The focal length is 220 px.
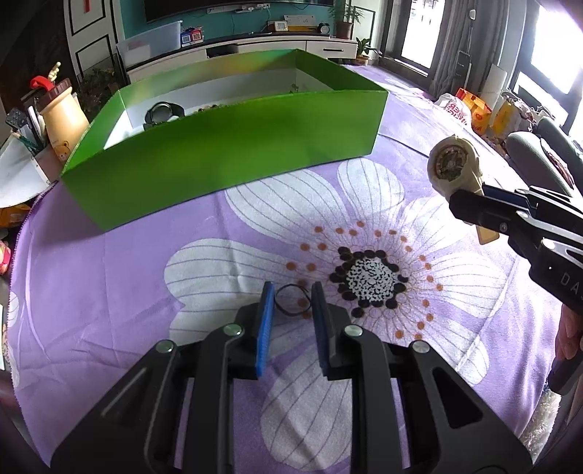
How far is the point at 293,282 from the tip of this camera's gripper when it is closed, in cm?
0.7

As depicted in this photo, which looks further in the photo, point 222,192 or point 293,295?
point 222,192

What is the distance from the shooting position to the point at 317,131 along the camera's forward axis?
0.545 ft

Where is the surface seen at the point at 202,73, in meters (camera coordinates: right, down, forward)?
(-0.124, -0.221, 0.238)

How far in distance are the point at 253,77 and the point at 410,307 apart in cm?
34.3

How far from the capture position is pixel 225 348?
0.07 metres

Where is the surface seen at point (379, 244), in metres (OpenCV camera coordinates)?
(0.064, 0.009, 0.154)

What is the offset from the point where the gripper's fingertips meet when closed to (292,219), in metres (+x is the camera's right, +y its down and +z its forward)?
(0.001, -0.043, 0.034)

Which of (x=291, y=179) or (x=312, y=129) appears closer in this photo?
(x=312, y=129)

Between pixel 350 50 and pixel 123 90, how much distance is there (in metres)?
2.26

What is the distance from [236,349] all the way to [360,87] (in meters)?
0.23

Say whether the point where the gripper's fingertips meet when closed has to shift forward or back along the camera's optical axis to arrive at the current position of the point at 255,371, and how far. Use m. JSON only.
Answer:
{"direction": "back", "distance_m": 0.064}

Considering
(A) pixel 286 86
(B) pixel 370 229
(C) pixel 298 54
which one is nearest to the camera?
(B) pixel 370 229

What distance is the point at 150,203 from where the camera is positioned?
15.5cm

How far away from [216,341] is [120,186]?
5.38 inches

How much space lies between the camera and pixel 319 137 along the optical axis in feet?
0.56

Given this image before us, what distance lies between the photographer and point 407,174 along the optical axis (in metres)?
0.20

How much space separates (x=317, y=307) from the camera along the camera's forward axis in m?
0.10

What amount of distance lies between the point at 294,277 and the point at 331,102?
129mm

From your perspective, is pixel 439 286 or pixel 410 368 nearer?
pixel 410 368

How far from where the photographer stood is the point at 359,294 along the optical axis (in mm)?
133

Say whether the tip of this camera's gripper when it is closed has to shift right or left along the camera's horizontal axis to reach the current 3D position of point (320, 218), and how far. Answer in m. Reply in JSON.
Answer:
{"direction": "right", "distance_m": 0.022}

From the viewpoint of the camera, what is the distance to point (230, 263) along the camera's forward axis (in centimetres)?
14.3

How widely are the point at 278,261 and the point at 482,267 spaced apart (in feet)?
0.58

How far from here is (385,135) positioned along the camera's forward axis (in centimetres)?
24.2

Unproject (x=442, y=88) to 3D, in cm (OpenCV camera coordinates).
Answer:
(144.8, -136.7, 144.7)

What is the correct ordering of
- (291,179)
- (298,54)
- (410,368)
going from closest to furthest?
1. (410,368)
2. (291,179)
3. (298,54)
